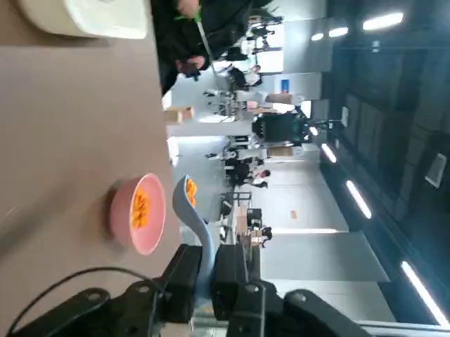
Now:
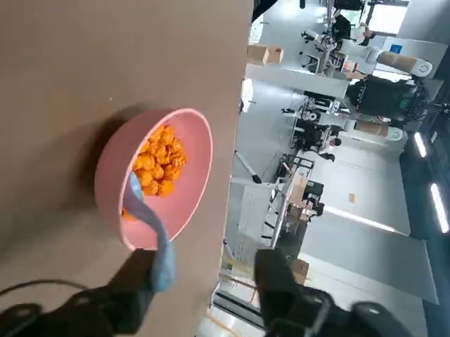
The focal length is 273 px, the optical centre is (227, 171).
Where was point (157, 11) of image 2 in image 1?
[118, 132]
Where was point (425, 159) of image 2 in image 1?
[337, 163]
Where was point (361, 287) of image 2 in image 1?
[329, 291]
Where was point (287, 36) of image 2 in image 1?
[194, 93]
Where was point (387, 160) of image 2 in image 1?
[310, 172]
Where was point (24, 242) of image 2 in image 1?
[85, 259]
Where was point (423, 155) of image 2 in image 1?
[334, 161]
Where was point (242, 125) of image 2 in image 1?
[176, 177]
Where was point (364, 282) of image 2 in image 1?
[330, 286]
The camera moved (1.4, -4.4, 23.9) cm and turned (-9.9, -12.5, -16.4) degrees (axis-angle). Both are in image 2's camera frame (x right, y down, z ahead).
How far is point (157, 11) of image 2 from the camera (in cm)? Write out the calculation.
Same point in image 1: (118, 132)
Lens distortion: small
With the camera's turn undone = (118, 132) rotated by (9.9, 12.5, 16.4) degrees = (200, 65)
Shift in y = 65 - 11 = 54 px
Pixels from centre = 65 - 171 = -106 px
Depth = (focal length · move down - pixels from centre · move ahead) / shift = (273 · (-4.4) - (-106) · 23.9) / 54 = (-1201.2 - (-2533.4)) / 54 = 1332.2 / 54 = 24.7 cm
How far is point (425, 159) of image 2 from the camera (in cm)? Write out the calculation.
Same point in image 1: (337, 163)
Lens distortion: small
With the camera's turn undone = (337, 163) rotated by (9.9, 12.5, 16.4) degrees = (420, 157)
Shift in x = 420 - 425 = -5 px, too small to triangulate
Estimated depth ≈ 665.3 cm
